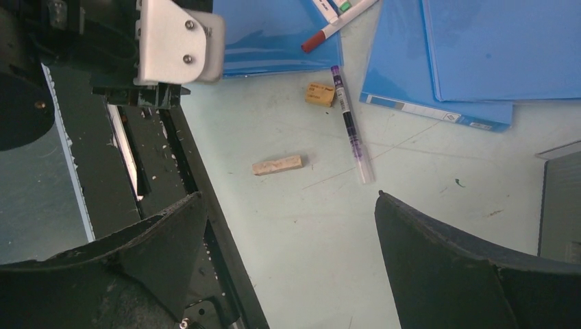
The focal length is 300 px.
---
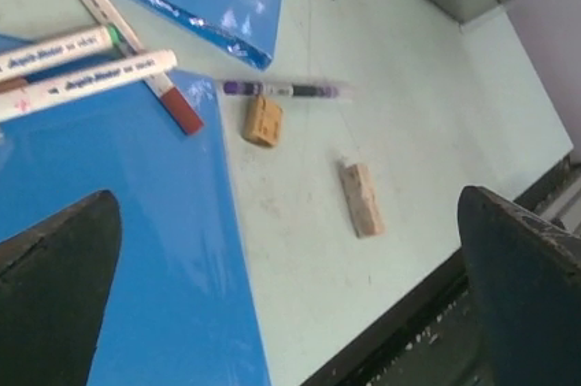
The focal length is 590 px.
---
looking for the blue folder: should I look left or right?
left

